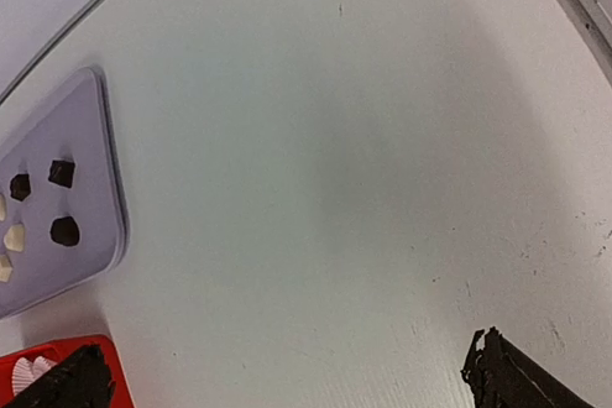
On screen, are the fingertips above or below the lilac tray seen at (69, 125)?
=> below
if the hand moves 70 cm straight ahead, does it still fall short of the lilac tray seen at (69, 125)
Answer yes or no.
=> no
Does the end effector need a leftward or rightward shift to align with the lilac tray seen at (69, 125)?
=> left
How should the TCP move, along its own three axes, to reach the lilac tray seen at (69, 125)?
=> 23.8 cm to the left, 6.7 cm down, 33.3 cm forward
